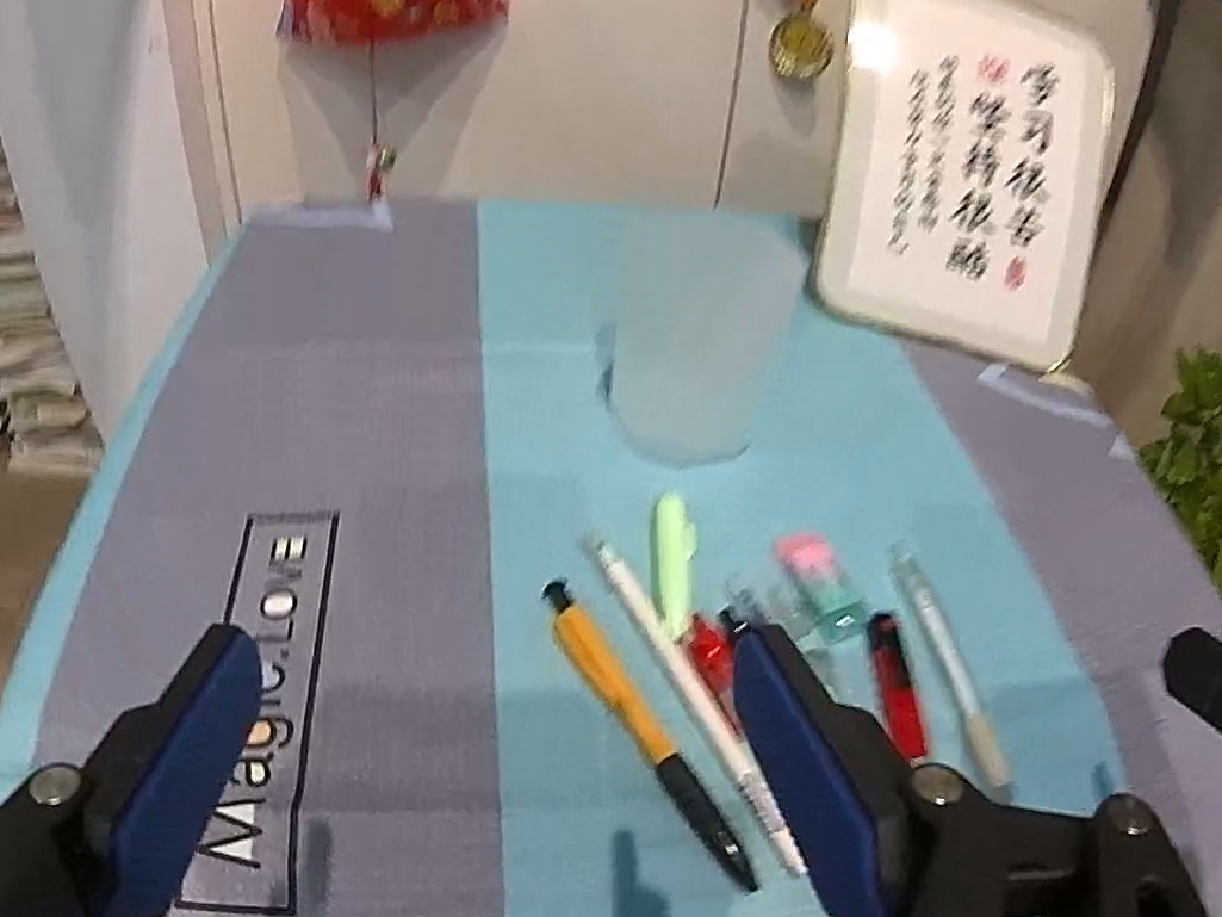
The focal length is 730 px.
Q: Taking image rows numbered from the top, is the row of the white pen at pixel column 905, row 570 minus the row of the frosted plastic cup at pixel column 706, row 285 negative or positive?
A: Positive
Q: In a mirror-image copy of this photo, is the white pen at pixel column 905, row 570 to the left or right of the frosted plastic cup at pixel column 706, row 285?
A: Left
Q: Tearing strips off a print of this image starting at its top, which of the frosted plastic cup at pixel column 706, row 285 or the white pen at pixel column 905, row 570 is torn away first?
A: The frosted plastic cup
Q: If a detector's box for the white pen at pixel column 905, row 570 landed squarely on the frosted plastic cup at pixel column 706, row 285, is the box displaced to the left or right of where it belongs?
A: Left
